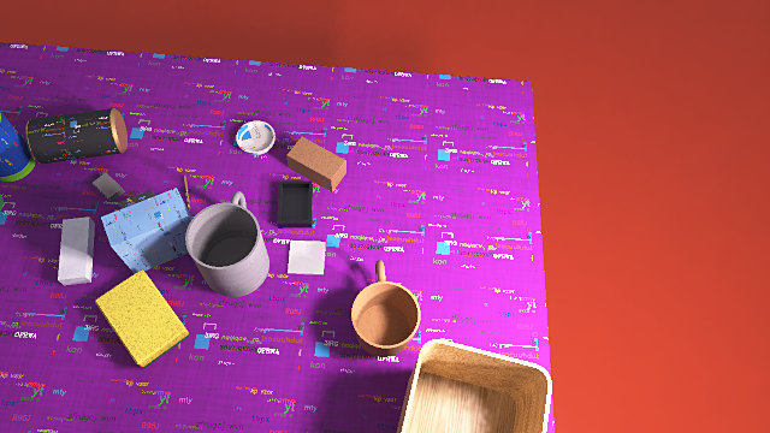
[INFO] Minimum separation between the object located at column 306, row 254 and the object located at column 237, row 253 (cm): 2.6 centimeters
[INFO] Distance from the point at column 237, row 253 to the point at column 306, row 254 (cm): 9.6 centimeters
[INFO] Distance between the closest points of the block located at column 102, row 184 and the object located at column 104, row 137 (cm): 2.6 centimeters
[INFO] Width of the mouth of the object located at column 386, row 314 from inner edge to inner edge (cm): 8.0 centimeters
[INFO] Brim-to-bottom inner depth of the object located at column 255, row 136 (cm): 1.0 centimeters
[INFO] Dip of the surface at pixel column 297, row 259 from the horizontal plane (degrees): 0 deg
